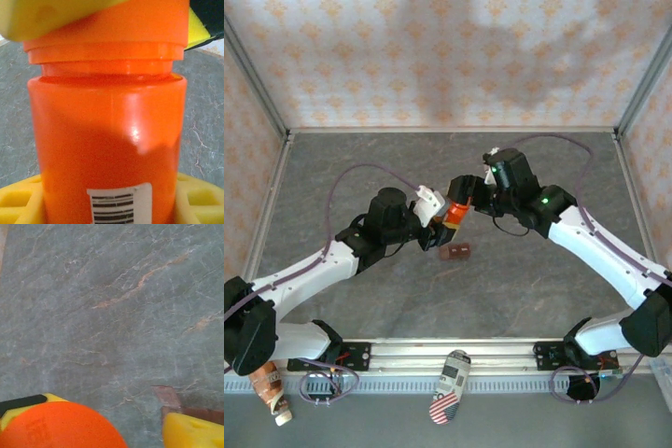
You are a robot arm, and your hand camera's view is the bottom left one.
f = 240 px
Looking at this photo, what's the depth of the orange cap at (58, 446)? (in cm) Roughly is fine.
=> 8
